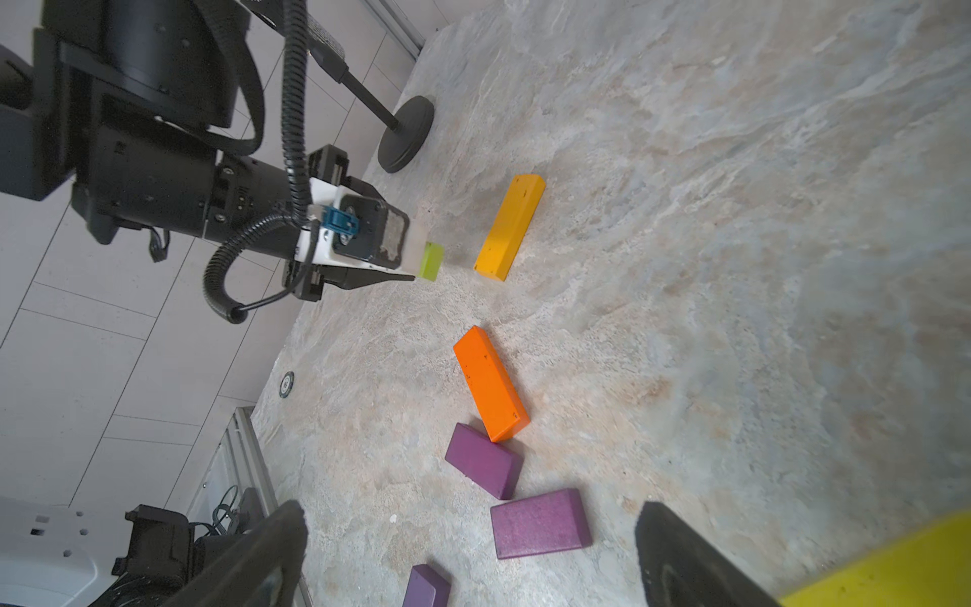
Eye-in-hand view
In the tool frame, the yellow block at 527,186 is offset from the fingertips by 0.049 m to the right, 0.052 m up and 0.263 m forward.
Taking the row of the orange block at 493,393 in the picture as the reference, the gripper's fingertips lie below it.
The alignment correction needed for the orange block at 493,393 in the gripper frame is 0.016 m to the right and 0.074 m down.
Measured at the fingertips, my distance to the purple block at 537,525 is 0.139 m.
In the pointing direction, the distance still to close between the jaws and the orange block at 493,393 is 0.147 m.
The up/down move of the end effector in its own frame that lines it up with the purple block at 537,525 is 0.111 m down.
